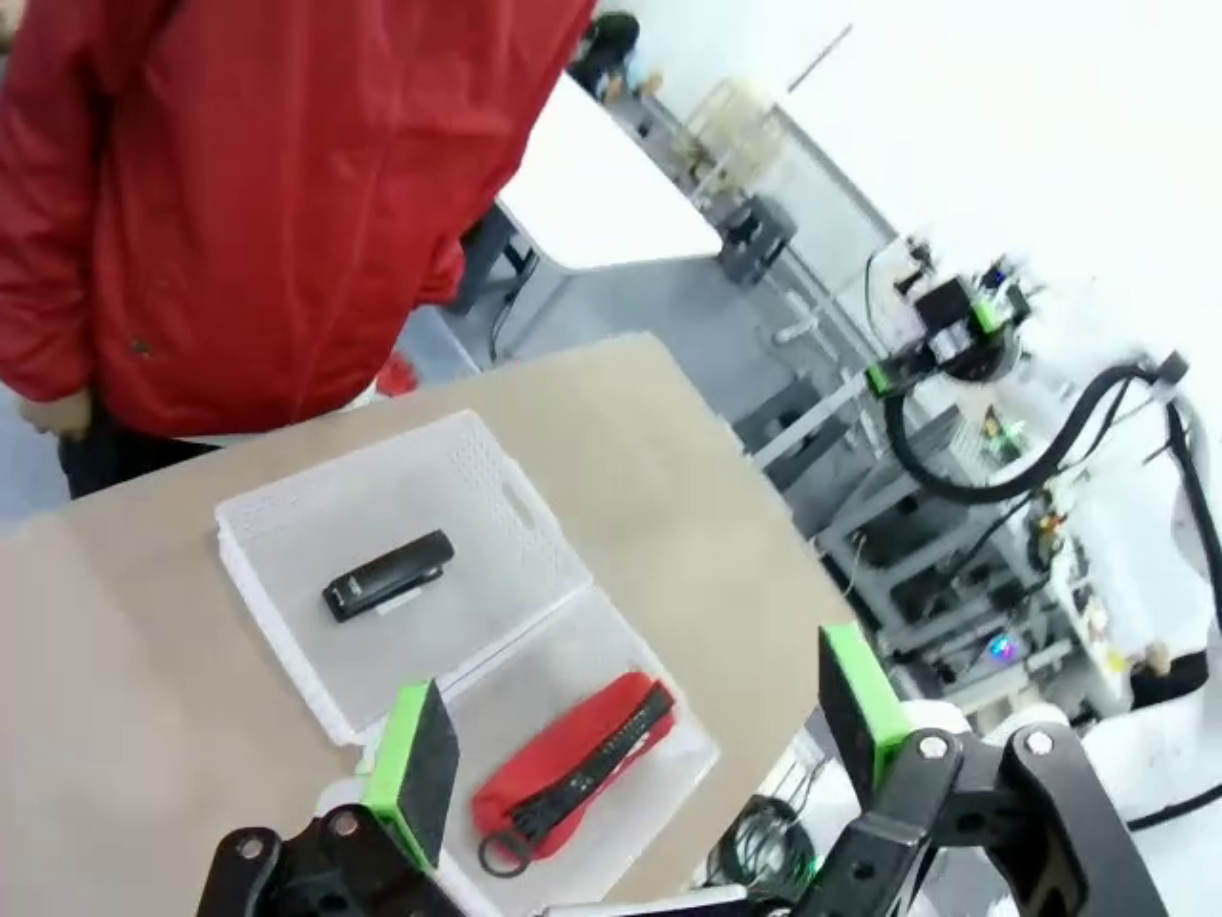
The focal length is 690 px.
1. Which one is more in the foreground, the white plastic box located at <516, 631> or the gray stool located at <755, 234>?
The white plastic box is nearer.
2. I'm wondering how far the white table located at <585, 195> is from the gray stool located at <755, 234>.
It comes to 244 cm.
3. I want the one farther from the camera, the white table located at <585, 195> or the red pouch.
The white table sits farther back.
